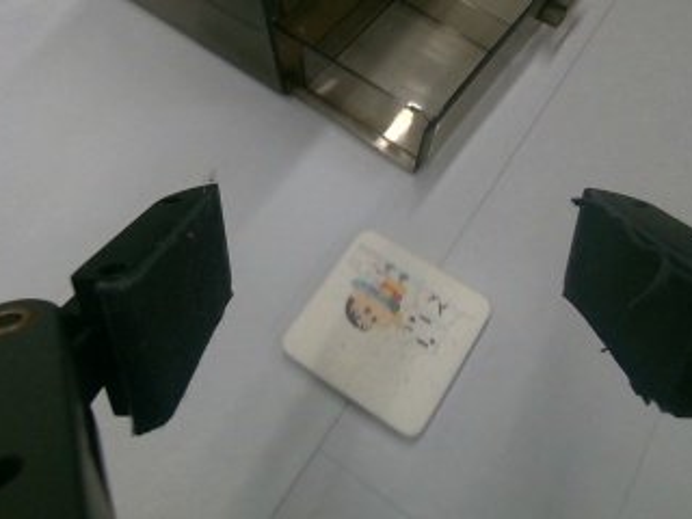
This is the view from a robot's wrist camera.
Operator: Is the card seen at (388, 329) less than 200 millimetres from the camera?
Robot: Yes.
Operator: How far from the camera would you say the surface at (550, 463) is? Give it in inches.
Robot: 6
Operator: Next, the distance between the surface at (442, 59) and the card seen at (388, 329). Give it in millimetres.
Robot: 134
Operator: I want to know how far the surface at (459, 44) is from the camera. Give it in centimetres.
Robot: 22
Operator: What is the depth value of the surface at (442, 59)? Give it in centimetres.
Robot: 22
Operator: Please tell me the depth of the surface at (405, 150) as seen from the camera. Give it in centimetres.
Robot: 19
